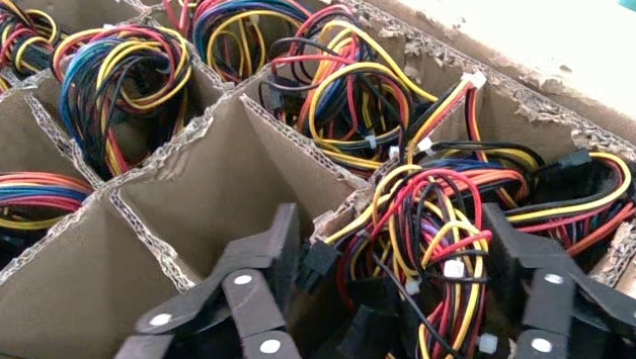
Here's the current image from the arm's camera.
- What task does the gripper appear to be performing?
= Picking or placing a wire bundle
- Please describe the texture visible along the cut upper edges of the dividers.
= The edges are rough and frayed, with the corrugated layers of the cardboard exposed.
- Not the pixel distance, the real one: how far is the spot at [432, 253] from the surface at [91, 276], in cm? Number only.
= 15.6
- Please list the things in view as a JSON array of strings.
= ["bundles of multicoloured wires", "cardboard dividers", "black gripper fingers", "white connectors", "black connectors"]
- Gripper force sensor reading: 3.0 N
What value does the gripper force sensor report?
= 3.0 N
